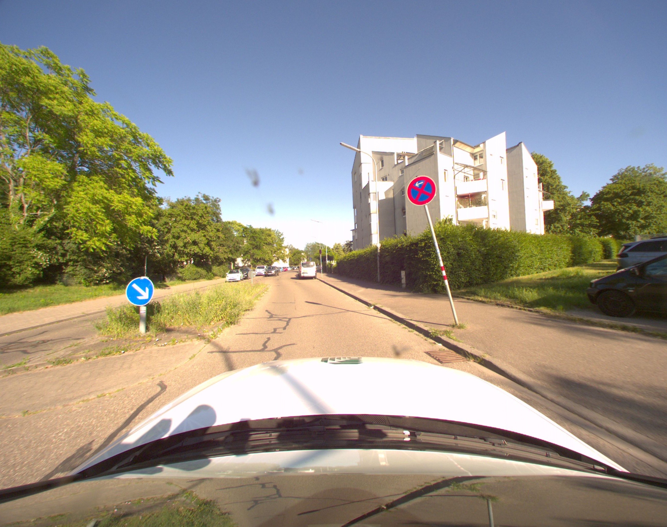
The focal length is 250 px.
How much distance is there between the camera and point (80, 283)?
643 inches

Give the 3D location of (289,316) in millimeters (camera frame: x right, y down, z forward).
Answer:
(-1454, 1623, 7499)

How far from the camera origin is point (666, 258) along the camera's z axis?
4.67 metres

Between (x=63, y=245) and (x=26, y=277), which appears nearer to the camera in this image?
(x=26, y=277)

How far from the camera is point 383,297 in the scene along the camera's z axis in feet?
32.6

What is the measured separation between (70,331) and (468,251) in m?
13.7

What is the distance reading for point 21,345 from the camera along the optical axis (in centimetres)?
573

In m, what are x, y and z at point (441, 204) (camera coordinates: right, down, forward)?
(10.32, -5.66, 25.01)

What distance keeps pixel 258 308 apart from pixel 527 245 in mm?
14262

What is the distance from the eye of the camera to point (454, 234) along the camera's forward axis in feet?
33.6

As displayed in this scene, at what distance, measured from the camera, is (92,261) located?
16.6 meters

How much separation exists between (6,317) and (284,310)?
34.9 feet

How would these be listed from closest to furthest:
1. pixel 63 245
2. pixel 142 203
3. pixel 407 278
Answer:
1. pixel 407 278
2. pixel 142 203
3. pixel 63 245

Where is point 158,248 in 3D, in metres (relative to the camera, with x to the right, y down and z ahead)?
(-15.64, -1.18, 21.69)

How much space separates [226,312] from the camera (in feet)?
21.1

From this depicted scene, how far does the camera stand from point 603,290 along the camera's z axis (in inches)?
212

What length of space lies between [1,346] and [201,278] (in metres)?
27.3

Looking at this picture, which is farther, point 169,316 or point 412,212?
point 412,212

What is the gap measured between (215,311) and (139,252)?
22.3 meters

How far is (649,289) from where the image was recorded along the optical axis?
4643mm

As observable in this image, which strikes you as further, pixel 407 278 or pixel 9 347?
pixel 407 278

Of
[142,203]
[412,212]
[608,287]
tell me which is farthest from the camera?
[412,212]

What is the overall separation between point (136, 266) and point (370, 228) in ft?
83.6
